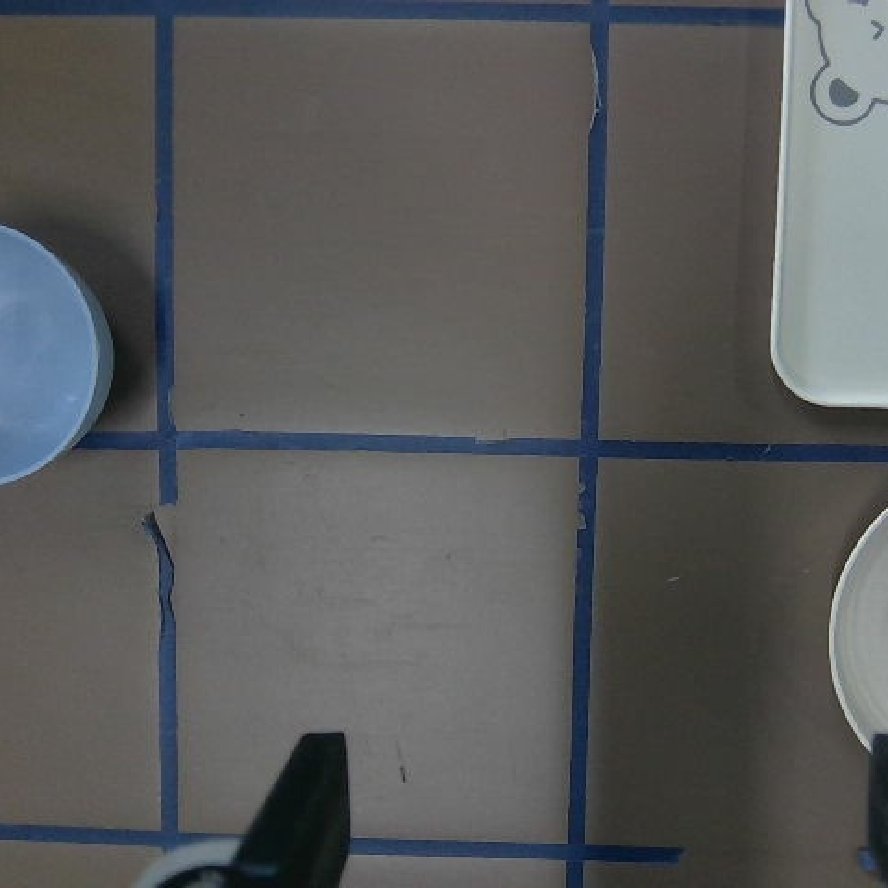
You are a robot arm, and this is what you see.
Operator: How far is it from the fingertips to the plate at (864, 641)? Answer in a sentence.
Robot: The distance separating the plate at (864, 641) from the fingertips is 14.6 inches.
